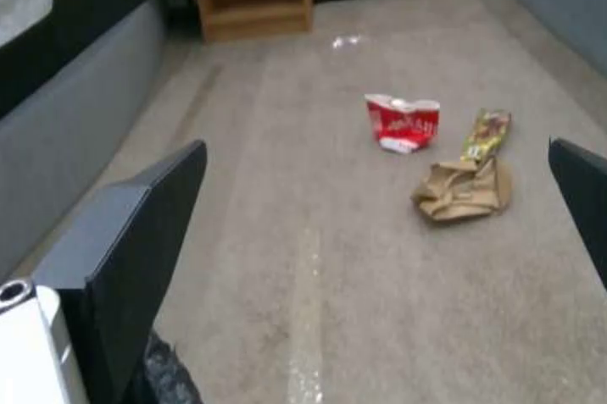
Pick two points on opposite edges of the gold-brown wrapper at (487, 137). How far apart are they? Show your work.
True size ≈ 6.8 cm
Edges: (472, 130), (501, 144)
Apparent size = sqrt((501 - 472)^2 + (144 - 130)^2) = 32 px
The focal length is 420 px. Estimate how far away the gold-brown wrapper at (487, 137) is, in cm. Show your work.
Distance = focal length * true size / apparent size = 420 * 6.8 / 32 = 89.2 cm
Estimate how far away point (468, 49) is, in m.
1.288
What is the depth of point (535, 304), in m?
0.567
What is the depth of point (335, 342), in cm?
55.3
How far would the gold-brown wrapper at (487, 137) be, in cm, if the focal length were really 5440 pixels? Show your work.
Distance = focal length * true size / apparent size = 5440 * 6.8 / 32 = 1156.0 cm
